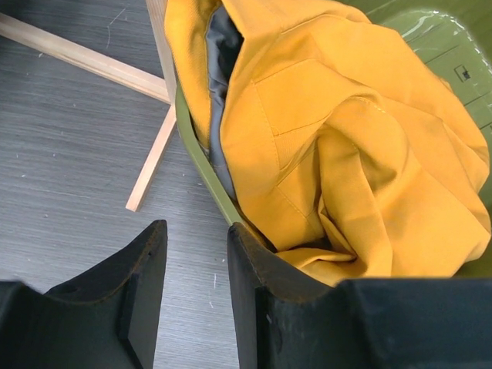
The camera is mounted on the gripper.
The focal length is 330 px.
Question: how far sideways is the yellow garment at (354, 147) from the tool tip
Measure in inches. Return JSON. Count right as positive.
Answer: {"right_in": 4.8}

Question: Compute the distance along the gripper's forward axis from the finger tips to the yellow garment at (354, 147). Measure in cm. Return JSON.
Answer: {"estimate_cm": 10.8}

